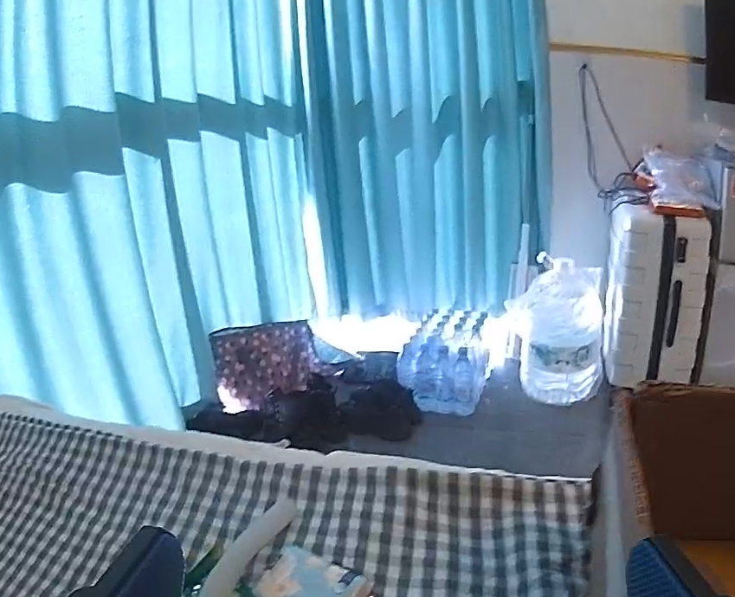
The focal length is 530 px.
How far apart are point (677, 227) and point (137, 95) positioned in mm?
1481

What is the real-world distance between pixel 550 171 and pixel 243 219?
107.1cm

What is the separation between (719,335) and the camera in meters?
1.379

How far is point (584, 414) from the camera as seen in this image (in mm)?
1559

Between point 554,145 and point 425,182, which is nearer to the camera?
point 554,145

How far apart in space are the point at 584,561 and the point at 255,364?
58.06 inches

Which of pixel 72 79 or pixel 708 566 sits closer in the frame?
pixel 708 566

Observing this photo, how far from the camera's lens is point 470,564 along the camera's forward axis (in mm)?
369

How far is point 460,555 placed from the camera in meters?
0.377

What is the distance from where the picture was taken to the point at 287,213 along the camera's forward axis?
202.0cm

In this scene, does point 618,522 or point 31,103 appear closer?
point 618,522

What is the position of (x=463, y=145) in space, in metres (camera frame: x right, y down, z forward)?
(0.346, -0.575, 1.918)

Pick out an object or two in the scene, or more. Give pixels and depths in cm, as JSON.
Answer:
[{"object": "blue tissue pack", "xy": [313, 587], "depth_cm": 33.2}, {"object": "jug", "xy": [560, 336], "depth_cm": 155.7}, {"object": "suitcase", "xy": [660, 301], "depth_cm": 140.9}, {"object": "white tube", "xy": [221, 583], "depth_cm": 34.3}]

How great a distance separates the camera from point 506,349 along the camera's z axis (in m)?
1.926

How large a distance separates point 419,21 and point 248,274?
1.124m

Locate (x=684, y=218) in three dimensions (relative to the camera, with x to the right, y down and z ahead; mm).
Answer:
(880, -256, 1312)

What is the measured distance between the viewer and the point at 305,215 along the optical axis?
2.133 meters

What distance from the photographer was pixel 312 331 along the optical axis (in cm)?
191.2
